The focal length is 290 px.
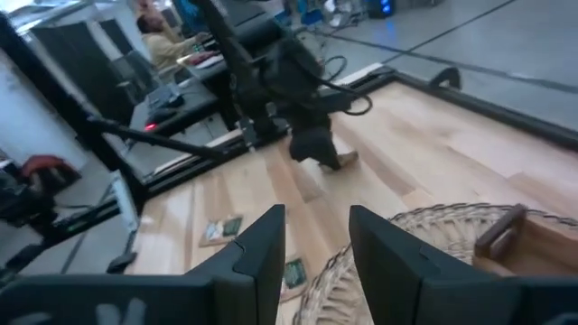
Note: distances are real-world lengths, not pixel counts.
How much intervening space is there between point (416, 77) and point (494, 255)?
52.4 cm

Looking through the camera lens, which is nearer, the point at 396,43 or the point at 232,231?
the point at 232,231

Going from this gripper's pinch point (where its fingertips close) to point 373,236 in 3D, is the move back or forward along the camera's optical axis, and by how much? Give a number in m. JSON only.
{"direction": "back", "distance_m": 0.028}

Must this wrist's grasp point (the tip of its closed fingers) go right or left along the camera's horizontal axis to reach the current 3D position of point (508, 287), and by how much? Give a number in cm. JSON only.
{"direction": "right", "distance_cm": 1.8}

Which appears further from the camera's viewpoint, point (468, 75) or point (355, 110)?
point (468, 75)

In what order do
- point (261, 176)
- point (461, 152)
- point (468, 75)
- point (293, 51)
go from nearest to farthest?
point (293, 51) < point (461, 152) < point (261, 176) < point (468, 75)

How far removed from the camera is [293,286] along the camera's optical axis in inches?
15.17

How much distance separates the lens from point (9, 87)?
10.278 feet

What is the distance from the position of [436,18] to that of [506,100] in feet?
8.055

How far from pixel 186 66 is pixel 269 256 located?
140.2 cm

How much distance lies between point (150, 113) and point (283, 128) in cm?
63.7

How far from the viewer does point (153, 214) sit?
0.678 metres

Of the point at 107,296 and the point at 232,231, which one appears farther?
the point at 232,231

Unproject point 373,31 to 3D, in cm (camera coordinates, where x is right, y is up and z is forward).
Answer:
(126.3, 202.5, 441.6)

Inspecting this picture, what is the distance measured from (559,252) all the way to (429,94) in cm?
45.4

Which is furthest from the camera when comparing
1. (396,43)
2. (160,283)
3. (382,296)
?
(396,43)

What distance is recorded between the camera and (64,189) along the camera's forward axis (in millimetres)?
3391

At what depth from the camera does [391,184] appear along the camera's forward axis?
1.556ft

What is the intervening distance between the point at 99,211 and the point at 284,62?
658mm

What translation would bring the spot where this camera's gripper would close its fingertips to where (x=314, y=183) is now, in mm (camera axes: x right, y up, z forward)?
(36, -17, 439)

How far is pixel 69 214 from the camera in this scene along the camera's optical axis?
30.25 inches

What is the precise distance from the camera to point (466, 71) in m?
2.549

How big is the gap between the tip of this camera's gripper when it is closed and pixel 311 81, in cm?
30.2

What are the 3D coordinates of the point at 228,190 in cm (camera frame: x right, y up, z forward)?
(-13.3, -5.5, 64.1)

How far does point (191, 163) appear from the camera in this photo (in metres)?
0.781

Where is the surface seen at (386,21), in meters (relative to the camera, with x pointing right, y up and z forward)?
(1.538, 2.278, 4.619)

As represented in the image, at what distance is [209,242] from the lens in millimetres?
524
